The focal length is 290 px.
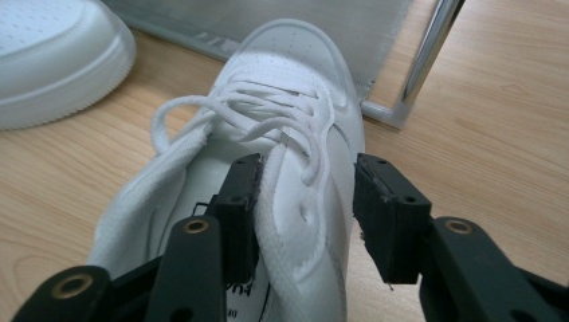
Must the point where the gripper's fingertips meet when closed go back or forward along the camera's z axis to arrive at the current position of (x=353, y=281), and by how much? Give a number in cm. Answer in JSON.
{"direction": "forward", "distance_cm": 5.8}

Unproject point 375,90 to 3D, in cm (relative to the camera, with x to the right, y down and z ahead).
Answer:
(7.7, -5.9, 24.5)

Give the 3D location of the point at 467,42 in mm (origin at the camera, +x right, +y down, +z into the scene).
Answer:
(177, -114, 278)

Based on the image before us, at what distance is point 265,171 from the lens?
0.304ft

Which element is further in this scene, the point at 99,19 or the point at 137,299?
the point at 99,19

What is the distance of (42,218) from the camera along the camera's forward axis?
0.188 m

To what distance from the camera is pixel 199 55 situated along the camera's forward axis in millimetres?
267

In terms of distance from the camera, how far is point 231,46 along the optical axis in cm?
26.9

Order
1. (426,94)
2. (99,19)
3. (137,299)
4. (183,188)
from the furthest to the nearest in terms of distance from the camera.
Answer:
1. (426,94)
2. (99,19)
3. (183,188)
4. (137,299)

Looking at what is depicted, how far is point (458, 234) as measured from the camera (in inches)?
2.55

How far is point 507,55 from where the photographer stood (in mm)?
269

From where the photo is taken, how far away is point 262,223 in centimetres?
7.9

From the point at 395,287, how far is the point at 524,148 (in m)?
0.152

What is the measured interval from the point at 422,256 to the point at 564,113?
0.260 m

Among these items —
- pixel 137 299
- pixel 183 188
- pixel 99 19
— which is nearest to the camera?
pixel 137 299

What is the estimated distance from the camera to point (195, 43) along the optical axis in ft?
0.886

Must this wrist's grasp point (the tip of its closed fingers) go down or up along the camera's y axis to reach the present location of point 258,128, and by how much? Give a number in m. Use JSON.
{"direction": "up", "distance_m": 0.020}

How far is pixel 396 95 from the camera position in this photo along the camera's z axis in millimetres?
242

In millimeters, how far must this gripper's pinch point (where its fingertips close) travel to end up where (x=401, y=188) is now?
42

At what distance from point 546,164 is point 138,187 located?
26.6 centimetres

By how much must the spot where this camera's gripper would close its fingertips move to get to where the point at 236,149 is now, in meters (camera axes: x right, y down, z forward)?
(-0.029, -0.011, 0.014)

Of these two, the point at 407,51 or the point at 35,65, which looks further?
the point at 407,51

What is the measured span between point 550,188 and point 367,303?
0.156m

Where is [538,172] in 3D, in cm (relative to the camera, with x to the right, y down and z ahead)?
(18.3, 0.8, 20.8)

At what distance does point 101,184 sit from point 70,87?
0.257ft

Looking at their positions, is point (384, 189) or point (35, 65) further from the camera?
point (35, 65)

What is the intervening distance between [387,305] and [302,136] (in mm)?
119
